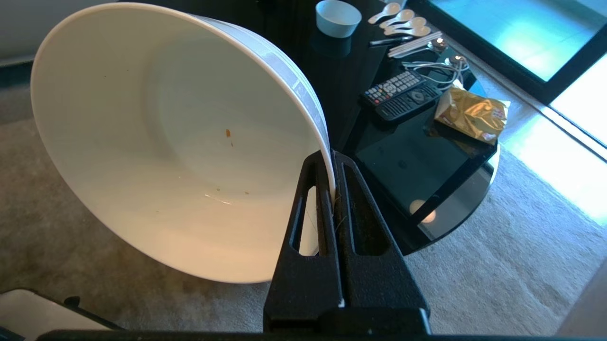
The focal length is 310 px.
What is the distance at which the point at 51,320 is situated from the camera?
52.0 centimetres

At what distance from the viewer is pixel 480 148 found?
0.66 metres

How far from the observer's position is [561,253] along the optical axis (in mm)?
1095

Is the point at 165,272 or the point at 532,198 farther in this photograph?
the point at 532,198

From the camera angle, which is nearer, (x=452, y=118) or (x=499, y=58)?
(x=452, y=118)

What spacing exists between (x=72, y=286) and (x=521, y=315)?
127.0 centimetres

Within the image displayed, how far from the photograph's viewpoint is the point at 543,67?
62.23 inches

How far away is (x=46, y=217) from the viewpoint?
2.775ft

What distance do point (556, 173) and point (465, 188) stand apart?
112.0 centimetres

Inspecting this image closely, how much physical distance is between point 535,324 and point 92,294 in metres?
1.25

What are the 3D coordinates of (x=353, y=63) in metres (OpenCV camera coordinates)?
(0.121, -0.273, 0.762)

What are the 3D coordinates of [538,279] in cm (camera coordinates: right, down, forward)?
(78.3, 35.9, 101.4)

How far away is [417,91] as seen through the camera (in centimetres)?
71.6

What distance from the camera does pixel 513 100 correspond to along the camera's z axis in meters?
1.63

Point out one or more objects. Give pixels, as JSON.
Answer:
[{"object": "dish", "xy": [180, 142]}]

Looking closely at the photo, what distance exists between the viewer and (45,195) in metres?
0.87

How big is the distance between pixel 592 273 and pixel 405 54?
40.50 inches

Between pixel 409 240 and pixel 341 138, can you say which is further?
pixel 341 138
